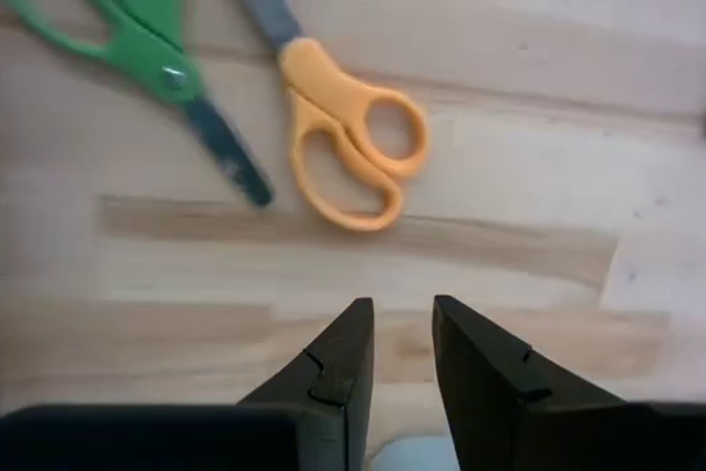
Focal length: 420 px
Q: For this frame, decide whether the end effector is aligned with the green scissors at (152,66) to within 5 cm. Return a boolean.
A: False
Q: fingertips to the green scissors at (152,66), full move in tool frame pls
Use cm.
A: left by 8.2 / up by 6.2 / forward by 5.7
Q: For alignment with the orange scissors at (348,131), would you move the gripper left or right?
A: left
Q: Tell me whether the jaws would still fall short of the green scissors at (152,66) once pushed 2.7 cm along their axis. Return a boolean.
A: True
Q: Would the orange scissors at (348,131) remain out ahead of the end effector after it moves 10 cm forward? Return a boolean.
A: False
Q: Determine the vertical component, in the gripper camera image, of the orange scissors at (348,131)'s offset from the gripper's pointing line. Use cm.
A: up by 3.9
